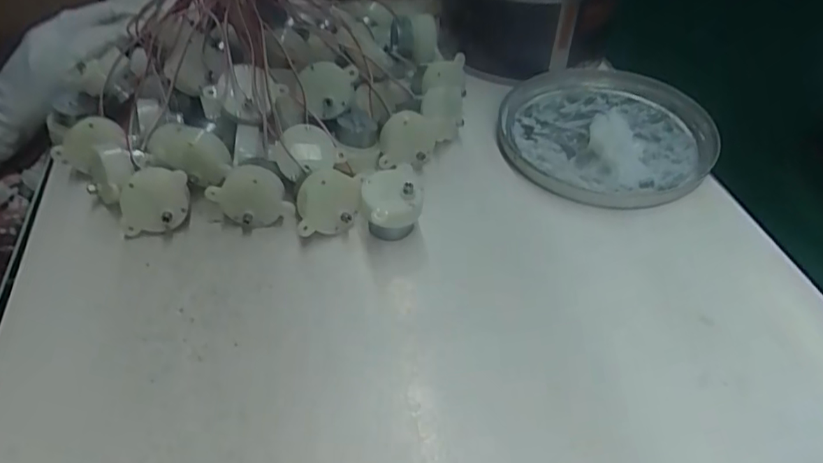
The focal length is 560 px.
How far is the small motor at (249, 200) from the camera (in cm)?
29.3
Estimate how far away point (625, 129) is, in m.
0.344
